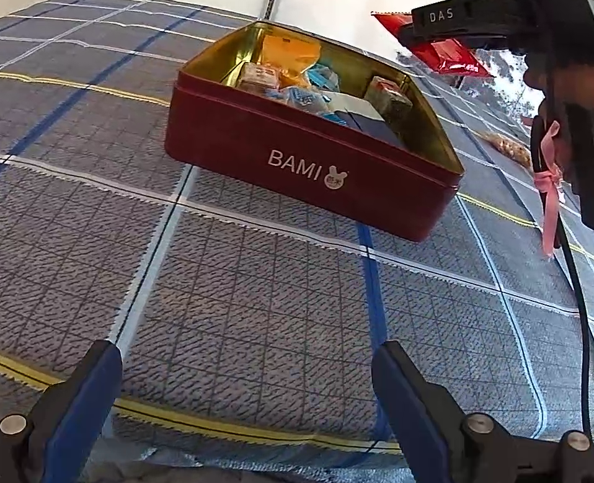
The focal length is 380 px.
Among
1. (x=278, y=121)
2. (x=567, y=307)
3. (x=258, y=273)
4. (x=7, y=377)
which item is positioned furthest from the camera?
(x=567, y=307)

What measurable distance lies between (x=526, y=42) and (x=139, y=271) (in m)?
0.237

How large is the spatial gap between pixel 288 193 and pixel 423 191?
3.09 inches

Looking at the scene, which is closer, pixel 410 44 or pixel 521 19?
pixel 521 19

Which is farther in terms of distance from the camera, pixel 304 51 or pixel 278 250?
pixel 304 51

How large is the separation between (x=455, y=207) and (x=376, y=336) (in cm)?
17.2

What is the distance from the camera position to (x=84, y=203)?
16.3 centimetres

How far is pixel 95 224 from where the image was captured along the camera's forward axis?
157 mm

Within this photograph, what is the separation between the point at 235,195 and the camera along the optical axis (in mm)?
205

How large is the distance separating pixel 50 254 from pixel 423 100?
31.2 cm

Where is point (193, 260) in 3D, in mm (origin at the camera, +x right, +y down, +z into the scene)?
(-45, 8, 162)

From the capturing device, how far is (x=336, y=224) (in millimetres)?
217

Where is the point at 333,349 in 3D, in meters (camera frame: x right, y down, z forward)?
(0.016, 0.044, 0.154)

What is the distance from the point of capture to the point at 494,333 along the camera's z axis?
0.195 m

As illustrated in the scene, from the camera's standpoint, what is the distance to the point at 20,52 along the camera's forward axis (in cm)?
27.2

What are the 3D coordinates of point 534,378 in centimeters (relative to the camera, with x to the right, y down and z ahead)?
(14.0, 7.7, 18.0)

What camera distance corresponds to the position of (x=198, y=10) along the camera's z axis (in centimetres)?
56.5

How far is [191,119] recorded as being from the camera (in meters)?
0.196

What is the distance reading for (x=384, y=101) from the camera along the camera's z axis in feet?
1.111

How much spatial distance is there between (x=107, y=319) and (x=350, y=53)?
36.5 centimetres

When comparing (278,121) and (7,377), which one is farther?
(278,121)

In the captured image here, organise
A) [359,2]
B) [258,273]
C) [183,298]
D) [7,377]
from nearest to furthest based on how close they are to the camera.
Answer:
[7,377] → [183,298] → [258,273] → [359,2]

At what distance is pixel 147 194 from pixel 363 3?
80.0 cm
